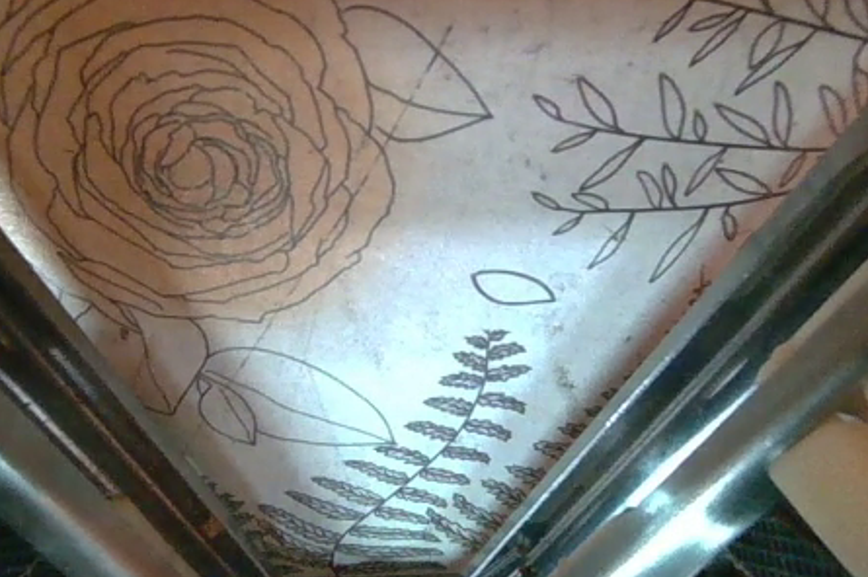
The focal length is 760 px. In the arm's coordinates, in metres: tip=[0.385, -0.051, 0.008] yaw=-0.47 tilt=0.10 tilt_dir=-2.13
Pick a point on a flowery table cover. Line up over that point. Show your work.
Flowery table cover: at (375, 65)
Going straight down, the gripper lands at: (379, 461)
Offset right in the picture ≈ -0.001 m
Offset up in the picture ≈ 0.055 m
Picture right, in the arm's axes = (cos(yaw), sin(yaw)) = (cos(-0.47), sin(-0.47)) = (0.892, -0.453)
Picture up, in the arm's axes = (-sin(yaw), cos(yaw)) = (0.453, 0.892)
Move = offset right * picture right + offset up * picture up = -0.001 * (0.892, -0.453) + 0.055 * (0.453, 0.892) = (0.024, 0.050) m
Goal = tip + move = (0.385, -0.051) + (0.024, 0.050) = (0.409, -0.001) m
Length of the move = sqrt(0.024^2 + 0.050^2) = 0.055 m
Lined up already (within 0.02 m)? 0.055 >= 0.02, so no
